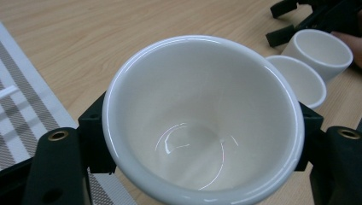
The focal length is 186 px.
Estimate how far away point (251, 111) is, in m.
0.09
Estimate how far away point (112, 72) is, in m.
0.24
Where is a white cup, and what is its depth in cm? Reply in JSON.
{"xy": [203, 124], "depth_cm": 12.5}
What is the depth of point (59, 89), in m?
0.22
